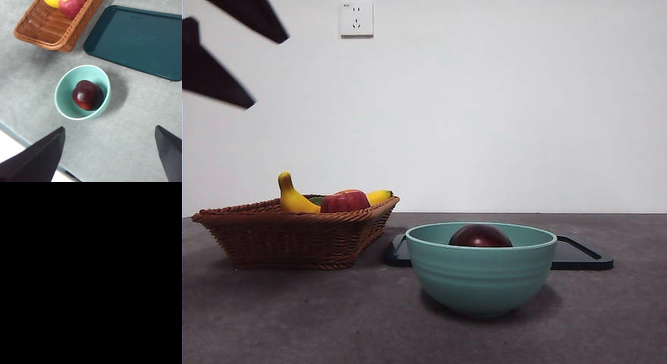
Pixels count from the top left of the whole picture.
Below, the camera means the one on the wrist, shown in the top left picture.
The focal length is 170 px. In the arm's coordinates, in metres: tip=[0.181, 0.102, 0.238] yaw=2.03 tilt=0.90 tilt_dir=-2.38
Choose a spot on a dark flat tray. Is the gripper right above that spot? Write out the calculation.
Dark flat tray: at (148, 40)
Where the gripper would land: (151, 160)
Offset right in the picture ~ 0.023 m
Offset up in the picture ~ 0.263 m
Picture right, in the arm's axes = (cos(yaw), sin(yaw)) = (cos(2.03), sin(2.03)) = (-0.443, 0.896)
Picture up, in the arm's axes = (-sin(yaw), cos(yaw)) = (-0.896, -0.443)
Move = offset right * picture right + offset up * picture up = 0.023 * (-0.443, 0.896) + 0.263 * (-0.896, -0.443) = (-0.246, -0.096) m
New position = tip + move = (0.181, 0.102) + (-0.246, -0.096) = (-0.065, 0.006) m
Length of the move = sqrt((-0.246)**2 + (-0.096)**2) = 0.264 m
Lined up (within 0.02 m)? 0.264 >= 0.02, so no
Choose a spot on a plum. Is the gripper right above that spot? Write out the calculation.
Plum: at (87, 95)
Where the gripper would land: (151, 160)
Offset right in the picture ~ -0.100 m
Offset up in the picture ~ 0.112 m
Picture right, in the arm's axes = (cos(yaw), sin(yaw)) = (cos(2.03), sin(2.03)) = (-0.443, 0.896)
Picture up, in the arm's axes = (-sin(yaw), cos(yaw)) = (-0.896, -0.443)
Move = offset right * picture right + offset up * picture up = -0.100 * (-0.443, 0.896) + 0.112 * (-0.896, -0.443) = (-0.056, -0.139) m
New position = tip + move = (0.181, 0.102) + (-0.056, -0.139) = (0.125, -0.037) m
Length of the move = sqrt((-0.056)**2 + (-0.139)**2) = 0.150 m
Lined up (within 0.02 m)? 0.150 >= 0.02, so no
